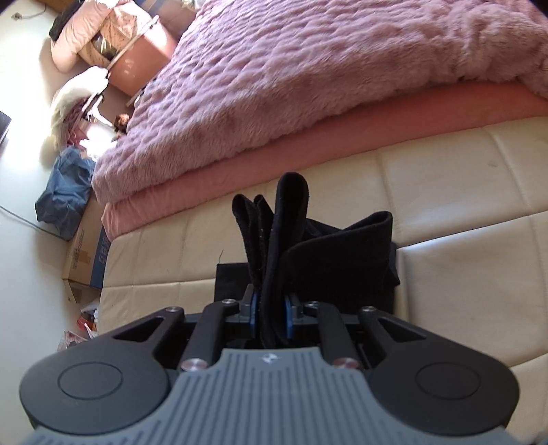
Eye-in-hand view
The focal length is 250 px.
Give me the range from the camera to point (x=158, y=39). 140.2 centimetres.
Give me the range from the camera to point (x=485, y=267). 22.7 centimetres.
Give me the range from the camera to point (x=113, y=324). 58.4 centimetres.
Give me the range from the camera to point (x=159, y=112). 65.8 centimetres.
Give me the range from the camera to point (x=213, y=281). 44.6 centimetres.
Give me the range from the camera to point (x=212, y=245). 48.8 centimetres.
